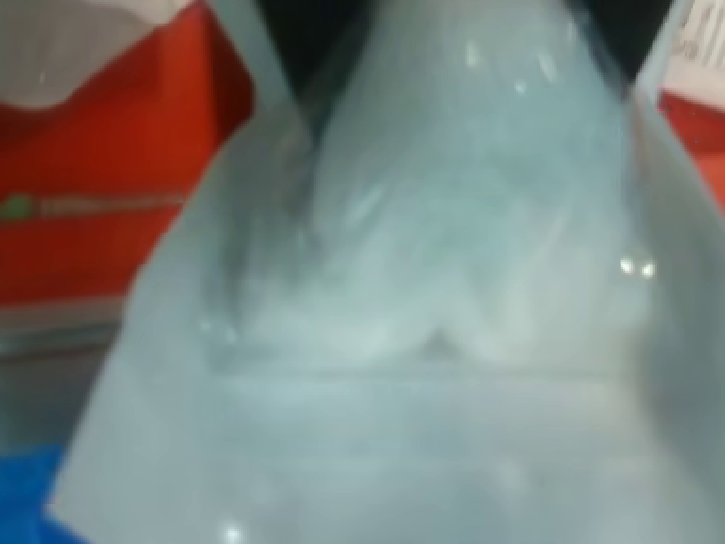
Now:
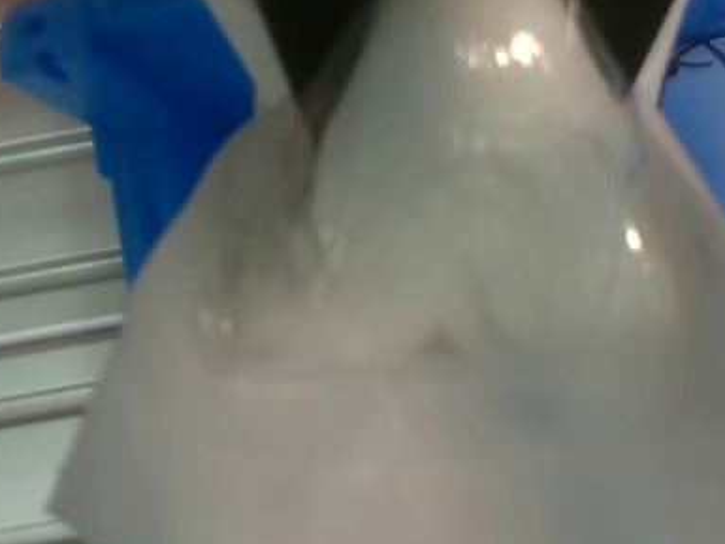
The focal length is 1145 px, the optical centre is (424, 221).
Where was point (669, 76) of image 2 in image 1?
hidden
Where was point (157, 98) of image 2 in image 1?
[28, 504]
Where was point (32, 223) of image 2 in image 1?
out of view
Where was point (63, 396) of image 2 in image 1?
out of view
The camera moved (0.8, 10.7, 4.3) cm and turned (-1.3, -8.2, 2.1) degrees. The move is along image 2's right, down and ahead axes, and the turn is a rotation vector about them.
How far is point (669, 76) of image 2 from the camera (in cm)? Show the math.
Match in image 1: hidden, so can't triangulate
Depth by eye ≈ 34.9 cm
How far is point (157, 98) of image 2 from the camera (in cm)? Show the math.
Match in image 1: (28, 504)
Lens distortion: small
With the camera's turn undone = (28, 504) rotated by (1.3, 8.2, -2.1) degrees = (215, 477)
Parallax in y = 477 − 98 = 379 px
Pixels from centre = 477 − 221 = 256 px
Depth = (focal length × move down − pixels from centre × move ahead) / parallax = (1145 × 10.7 − 256 × 4.3) / 379 = (12251.5 − 1100.8) / 379 = 11150.7 / 379 = 29.4 cm
